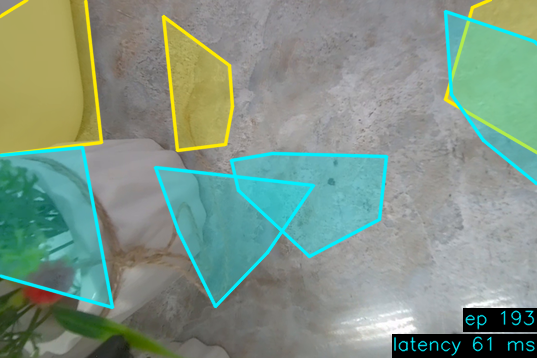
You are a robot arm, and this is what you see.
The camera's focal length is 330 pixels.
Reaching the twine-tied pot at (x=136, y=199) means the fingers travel 8 centimetres to the left, 0 centimetres up and 8 centimetres forward.
